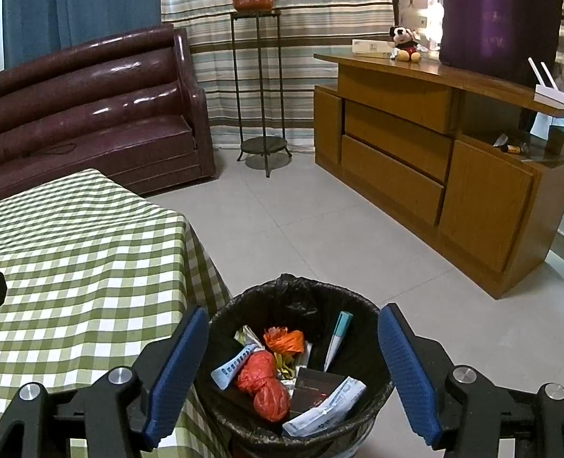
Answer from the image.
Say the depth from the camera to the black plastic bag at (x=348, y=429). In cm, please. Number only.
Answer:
24.3
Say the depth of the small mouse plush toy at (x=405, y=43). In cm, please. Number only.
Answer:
132.7
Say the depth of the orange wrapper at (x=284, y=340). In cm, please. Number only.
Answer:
40.7
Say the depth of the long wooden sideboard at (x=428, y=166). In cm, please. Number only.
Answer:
111.5
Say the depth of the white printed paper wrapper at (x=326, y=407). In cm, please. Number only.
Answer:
31.3
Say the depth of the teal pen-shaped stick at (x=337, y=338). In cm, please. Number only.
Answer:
38.4
